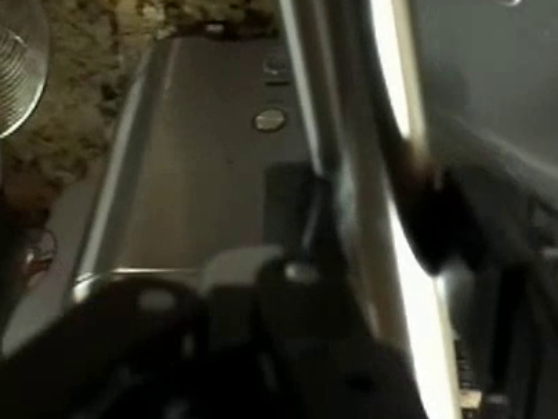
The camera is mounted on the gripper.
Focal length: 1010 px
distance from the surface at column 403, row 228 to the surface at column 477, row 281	23 mm
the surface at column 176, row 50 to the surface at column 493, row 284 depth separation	431 mm
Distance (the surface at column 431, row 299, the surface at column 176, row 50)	424 mm
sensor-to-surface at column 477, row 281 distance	141 mm
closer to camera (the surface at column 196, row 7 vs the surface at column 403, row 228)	the surface at column 403, row 228
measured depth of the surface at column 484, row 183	159 mm
